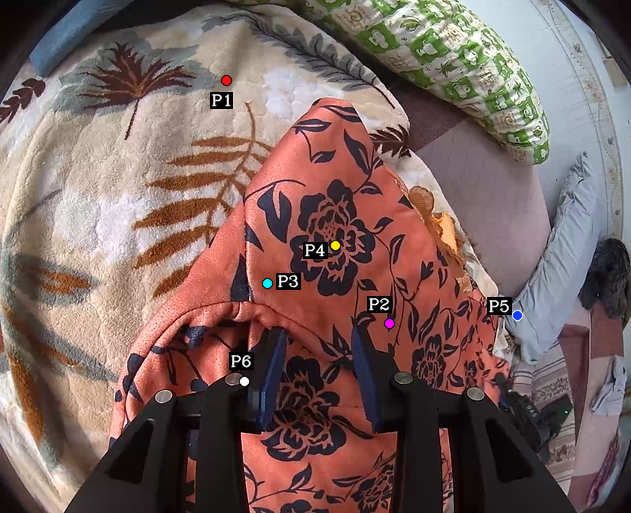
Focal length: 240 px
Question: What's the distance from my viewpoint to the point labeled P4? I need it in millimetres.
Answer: It's 148 millimetres away.

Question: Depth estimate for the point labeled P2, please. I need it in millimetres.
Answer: I'd say 170 millimetres.

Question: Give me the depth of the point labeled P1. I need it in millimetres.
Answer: Close to 177 millimetres.

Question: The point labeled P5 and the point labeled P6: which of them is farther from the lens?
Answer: The point labeled P5 lies farther out.

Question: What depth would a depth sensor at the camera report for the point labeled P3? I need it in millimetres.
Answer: Looks like 119 millimetres.

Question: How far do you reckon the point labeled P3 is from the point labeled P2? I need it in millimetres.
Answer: Approximately 99 millimetres.

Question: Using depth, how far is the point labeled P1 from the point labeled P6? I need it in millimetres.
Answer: My estimate is 252 millimetres.

